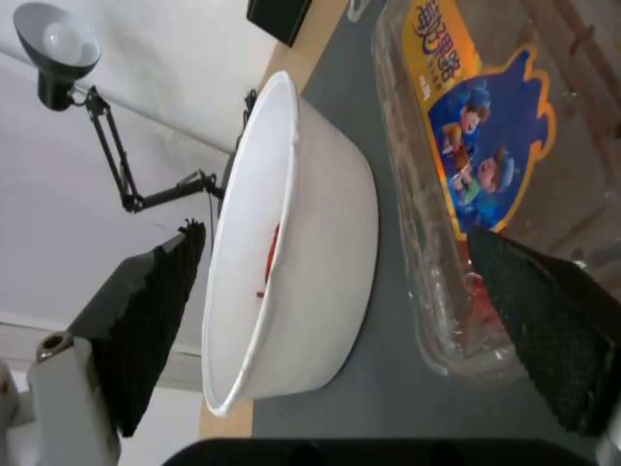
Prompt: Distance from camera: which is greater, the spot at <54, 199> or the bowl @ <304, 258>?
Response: My answer is the spot at <54, 199>.

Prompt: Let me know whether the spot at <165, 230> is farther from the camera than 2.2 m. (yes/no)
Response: No.

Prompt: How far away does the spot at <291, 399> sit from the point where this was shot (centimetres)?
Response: I'd estimate 34.3 cm.

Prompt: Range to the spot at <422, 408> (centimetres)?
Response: Roughly 18.9 cm from the viewpoint.

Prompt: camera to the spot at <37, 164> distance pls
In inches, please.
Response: 33.5 in, roughly.

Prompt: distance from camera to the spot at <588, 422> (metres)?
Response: The depth is 0.073 m.

